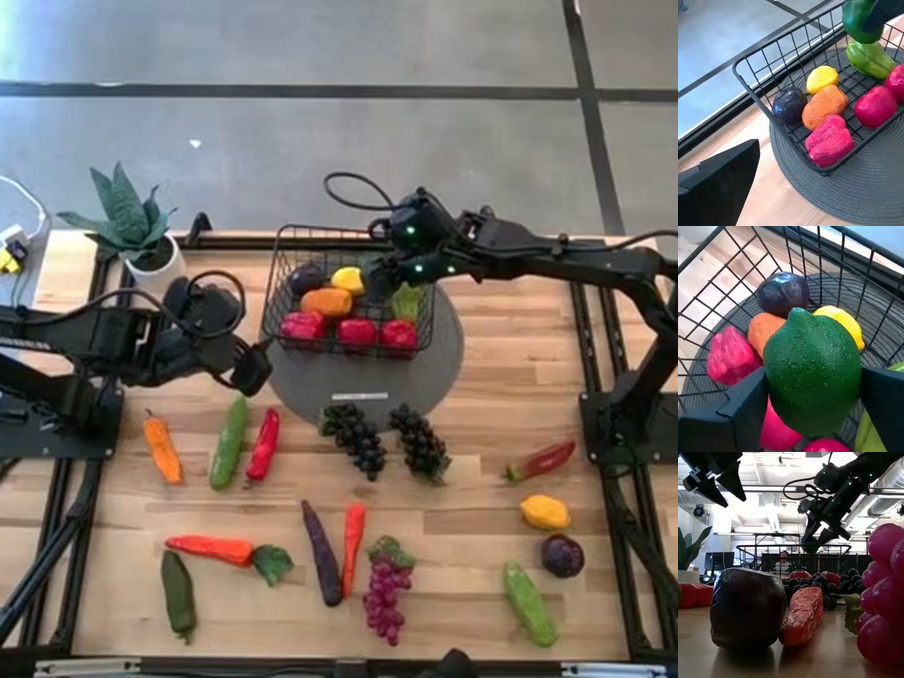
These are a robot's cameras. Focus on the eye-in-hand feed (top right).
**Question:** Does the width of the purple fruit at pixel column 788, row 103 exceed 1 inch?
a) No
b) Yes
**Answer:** b) Yes

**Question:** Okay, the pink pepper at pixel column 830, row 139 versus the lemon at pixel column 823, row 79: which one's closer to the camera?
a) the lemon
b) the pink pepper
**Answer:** b) the pink pepper

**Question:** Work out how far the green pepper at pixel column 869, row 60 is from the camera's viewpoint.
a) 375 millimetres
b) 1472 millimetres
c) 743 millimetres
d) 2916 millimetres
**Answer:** a) 375 millimetres

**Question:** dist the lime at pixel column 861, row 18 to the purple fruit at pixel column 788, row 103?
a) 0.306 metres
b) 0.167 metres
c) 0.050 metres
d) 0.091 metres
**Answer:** b) 0.167 metres

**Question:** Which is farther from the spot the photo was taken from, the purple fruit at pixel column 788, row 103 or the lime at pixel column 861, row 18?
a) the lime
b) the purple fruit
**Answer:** b) the purple fruit

